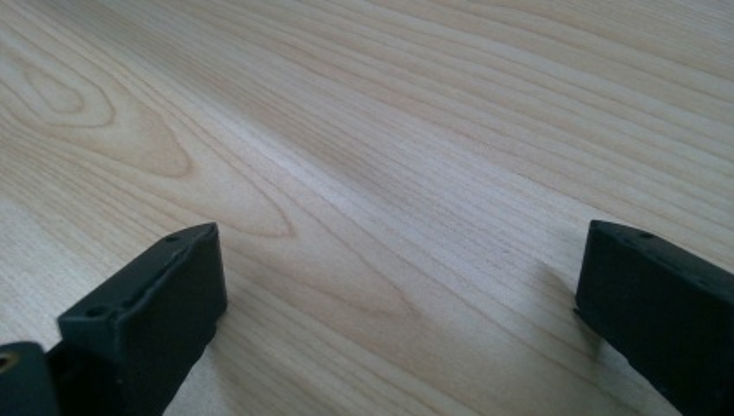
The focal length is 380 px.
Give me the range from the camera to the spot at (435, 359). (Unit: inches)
3.6 in

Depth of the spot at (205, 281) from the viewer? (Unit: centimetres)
7.5 cm

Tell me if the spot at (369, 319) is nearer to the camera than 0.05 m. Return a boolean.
False

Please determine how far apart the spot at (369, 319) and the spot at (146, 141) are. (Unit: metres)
0.091 m

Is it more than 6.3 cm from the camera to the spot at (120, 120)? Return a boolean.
True

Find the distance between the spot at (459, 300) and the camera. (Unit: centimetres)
9.8 cm

